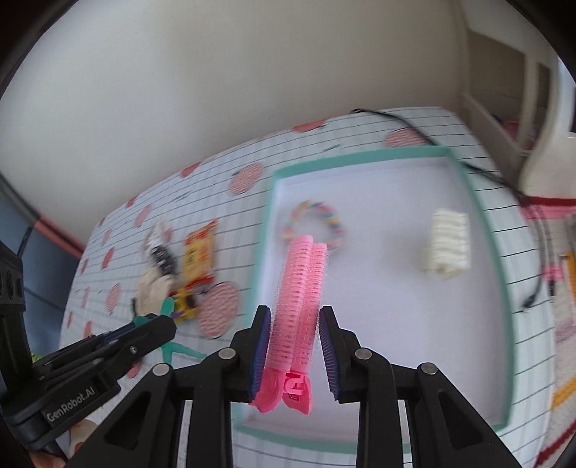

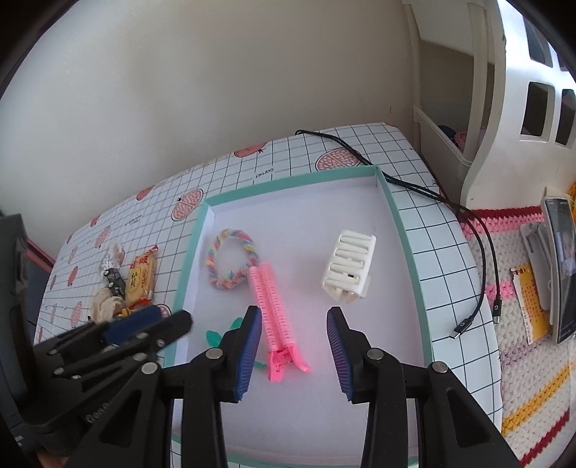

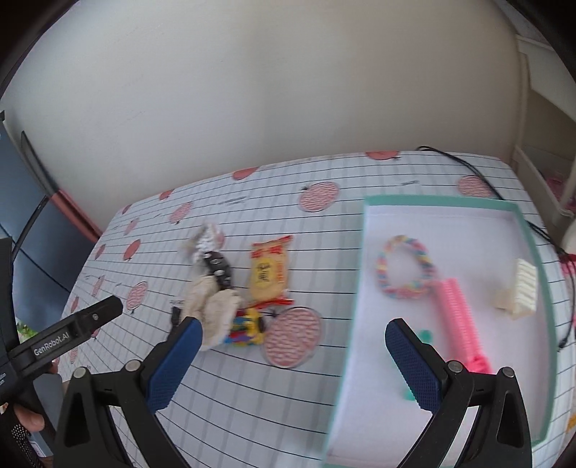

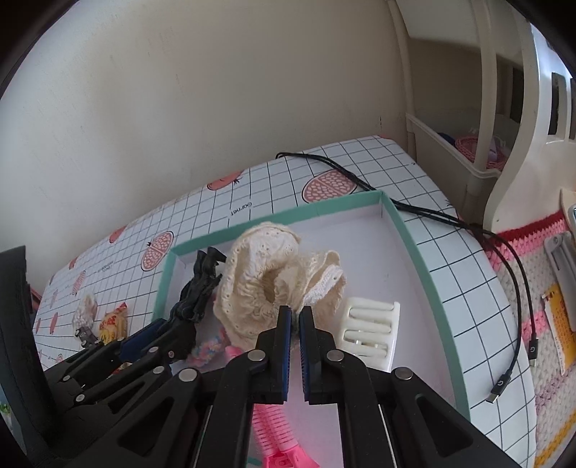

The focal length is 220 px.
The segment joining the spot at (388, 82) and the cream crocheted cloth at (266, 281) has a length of 0.400 metres.
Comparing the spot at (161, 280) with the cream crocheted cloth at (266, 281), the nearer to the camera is the cream crocheted cloth at (266, 281).
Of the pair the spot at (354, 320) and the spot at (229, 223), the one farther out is the spot at (229, 223).
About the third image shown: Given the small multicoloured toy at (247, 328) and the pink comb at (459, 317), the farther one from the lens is the small multicoloured toy.
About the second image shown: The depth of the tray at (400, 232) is 0.188 metres.
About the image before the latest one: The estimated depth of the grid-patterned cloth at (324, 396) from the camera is 0.173 metres.
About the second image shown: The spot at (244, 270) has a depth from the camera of 0.214 metres.
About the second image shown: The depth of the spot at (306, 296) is 0.202 metres.
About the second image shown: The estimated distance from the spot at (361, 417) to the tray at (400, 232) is 0.165 metres.
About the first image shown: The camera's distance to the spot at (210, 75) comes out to 0.327 metres.
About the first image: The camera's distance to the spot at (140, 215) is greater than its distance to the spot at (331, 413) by 0.325 metres.
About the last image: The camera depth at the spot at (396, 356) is 0.128 metres.
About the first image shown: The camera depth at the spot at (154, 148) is 0.495 metres.
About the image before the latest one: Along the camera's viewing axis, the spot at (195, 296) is 0.231 metres out.
